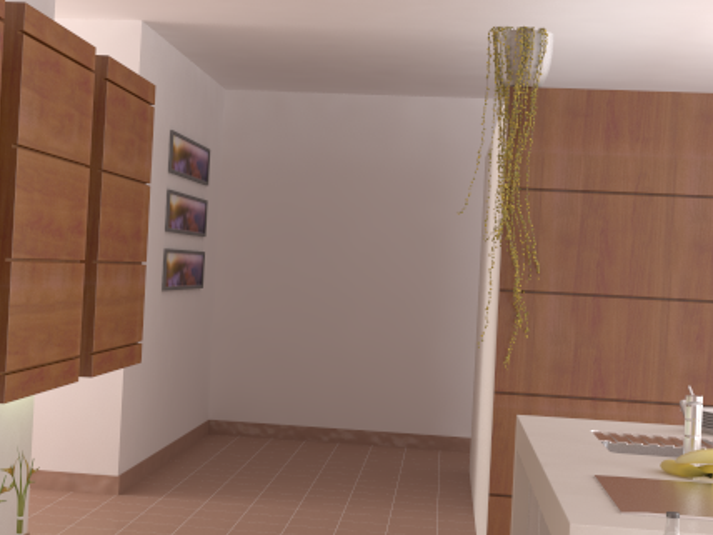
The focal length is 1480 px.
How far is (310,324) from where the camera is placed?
419 inches

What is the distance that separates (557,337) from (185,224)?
3939 mm

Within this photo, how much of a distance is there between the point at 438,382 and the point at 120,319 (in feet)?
16.4

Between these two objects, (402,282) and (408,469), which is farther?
(402,282)

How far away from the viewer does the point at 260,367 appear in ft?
35.0

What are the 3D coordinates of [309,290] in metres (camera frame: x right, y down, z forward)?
(-0.35, 0.17, 10.65)

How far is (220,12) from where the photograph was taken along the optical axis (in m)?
7.35

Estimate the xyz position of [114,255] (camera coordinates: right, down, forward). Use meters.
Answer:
(-0.94, -0.04, 5.69)

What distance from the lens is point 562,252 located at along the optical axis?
5.85m

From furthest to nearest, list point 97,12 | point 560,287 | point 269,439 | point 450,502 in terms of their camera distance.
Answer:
point 269,439, point 450,502, point 97,12, point 560,287

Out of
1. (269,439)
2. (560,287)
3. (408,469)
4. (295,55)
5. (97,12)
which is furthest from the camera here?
(269,439)

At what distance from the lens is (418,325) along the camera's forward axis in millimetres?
10600

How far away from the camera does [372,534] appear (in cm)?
706

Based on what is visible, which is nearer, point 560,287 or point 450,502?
point 560,287

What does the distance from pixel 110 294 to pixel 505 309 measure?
1.54m

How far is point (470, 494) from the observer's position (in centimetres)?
855

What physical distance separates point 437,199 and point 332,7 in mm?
3644

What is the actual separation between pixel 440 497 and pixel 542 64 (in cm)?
327

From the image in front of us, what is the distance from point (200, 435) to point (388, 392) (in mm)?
1381

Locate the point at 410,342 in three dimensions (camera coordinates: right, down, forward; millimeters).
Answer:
(377, 533, 10605)

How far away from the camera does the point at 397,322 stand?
1061 centimetres

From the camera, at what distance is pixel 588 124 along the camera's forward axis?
19.2 ft
